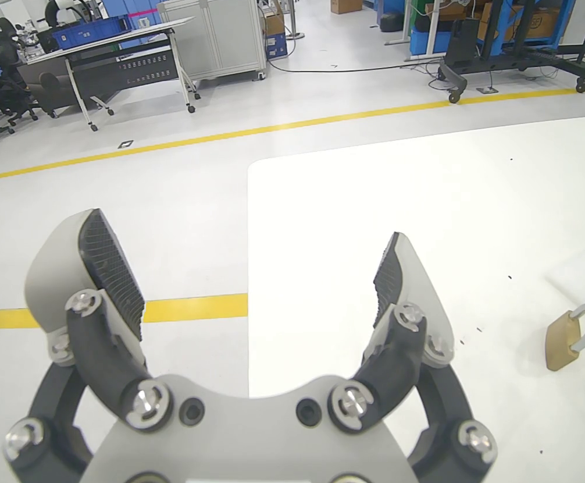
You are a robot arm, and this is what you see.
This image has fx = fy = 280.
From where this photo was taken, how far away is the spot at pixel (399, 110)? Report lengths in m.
About 2.082 m.
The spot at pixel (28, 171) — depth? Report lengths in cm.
About 216.3 cm.
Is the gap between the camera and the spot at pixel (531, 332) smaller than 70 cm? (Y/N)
Y.
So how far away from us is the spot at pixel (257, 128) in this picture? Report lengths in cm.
About 216.6 cm.
